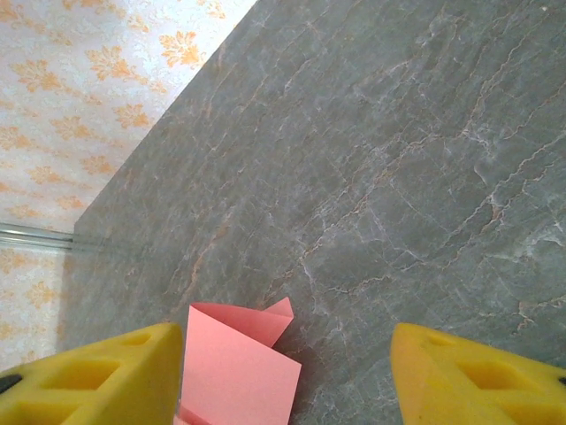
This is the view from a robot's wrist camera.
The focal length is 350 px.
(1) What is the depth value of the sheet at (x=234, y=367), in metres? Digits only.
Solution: 0.250
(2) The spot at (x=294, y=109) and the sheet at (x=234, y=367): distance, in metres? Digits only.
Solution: 0.223
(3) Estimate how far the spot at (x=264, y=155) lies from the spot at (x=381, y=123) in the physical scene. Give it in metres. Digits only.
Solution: 0.124
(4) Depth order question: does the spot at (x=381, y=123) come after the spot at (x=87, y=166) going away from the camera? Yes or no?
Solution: no
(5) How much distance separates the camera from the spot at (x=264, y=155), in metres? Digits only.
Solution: 0.335
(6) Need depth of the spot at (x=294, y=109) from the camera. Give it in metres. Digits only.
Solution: 0.319
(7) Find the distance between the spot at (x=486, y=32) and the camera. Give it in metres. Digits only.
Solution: 0.209
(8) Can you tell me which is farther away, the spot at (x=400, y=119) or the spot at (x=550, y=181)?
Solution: spot at (x=400, y=119)
